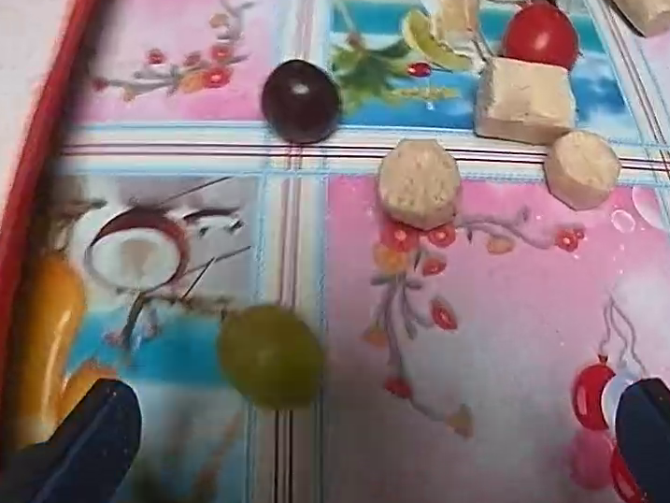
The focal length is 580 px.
Which direction, left or right, is a sideways-moving arm going if it passes over the small red tomato at (537, 35) before the green grape at (268, 351)?

left

To drag the small red tomato at (537, 35) away from the green grape at (268, 351), should I pull it rightward in the picture?

yes

